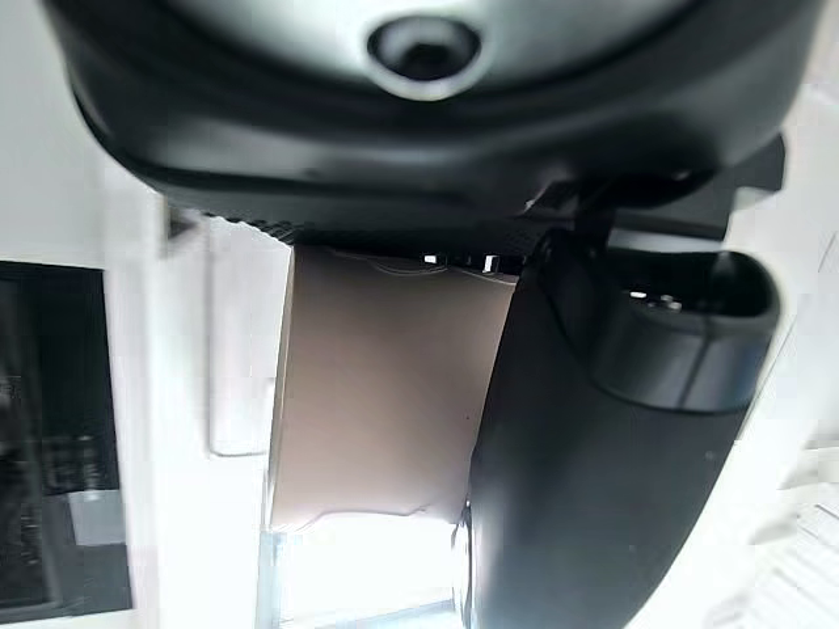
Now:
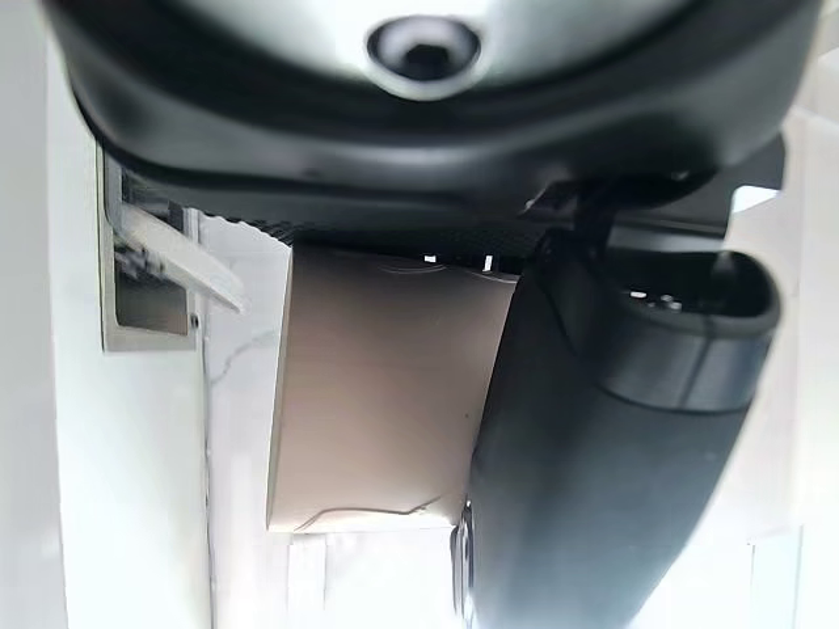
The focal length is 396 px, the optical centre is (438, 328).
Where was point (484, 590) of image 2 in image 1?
moved
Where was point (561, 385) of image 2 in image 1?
on the gripper
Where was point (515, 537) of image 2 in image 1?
moved
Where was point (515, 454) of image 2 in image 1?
on the gripper
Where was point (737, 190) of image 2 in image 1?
on the gripper
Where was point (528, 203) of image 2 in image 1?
on the gripper
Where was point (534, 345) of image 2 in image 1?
on the gripper
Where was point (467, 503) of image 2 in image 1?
on the gripper
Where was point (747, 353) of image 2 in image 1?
on the gripper
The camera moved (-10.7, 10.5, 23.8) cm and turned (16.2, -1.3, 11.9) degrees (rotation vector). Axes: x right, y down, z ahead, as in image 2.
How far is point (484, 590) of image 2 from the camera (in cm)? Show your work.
Match in image 1: it moved, so can't triangulate
Depth ≈ 8.4 cm
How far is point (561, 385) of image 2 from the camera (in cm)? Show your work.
Match in image 1: it moves with the camera, so can't triangulate
Depth ≈ 6.5 cm
